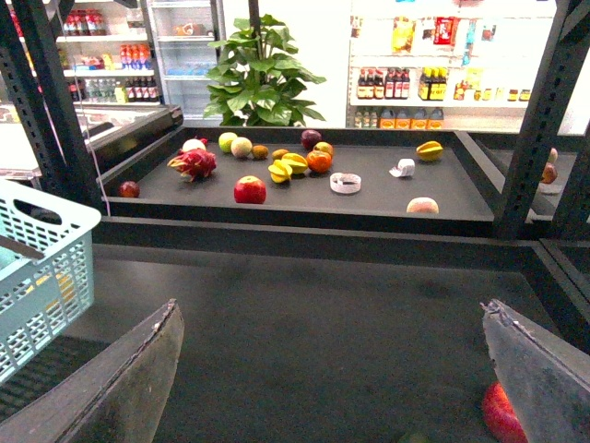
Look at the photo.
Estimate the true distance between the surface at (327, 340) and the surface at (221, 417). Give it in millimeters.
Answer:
211
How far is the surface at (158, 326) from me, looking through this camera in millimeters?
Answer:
85
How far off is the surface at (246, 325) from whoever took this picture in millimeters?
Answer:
666
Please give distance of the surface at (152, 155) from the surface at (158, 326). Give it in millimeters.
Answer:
1383
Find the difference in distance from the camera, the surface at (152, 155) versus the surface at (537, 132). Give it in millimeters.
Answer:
676
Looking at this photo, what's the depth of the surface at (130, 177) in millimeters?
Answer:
1213
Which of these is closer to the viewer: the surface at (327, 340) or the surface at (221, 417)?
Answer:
surface at (221, 417)
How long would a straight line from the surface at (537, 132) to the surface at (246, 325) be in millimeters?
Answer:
640
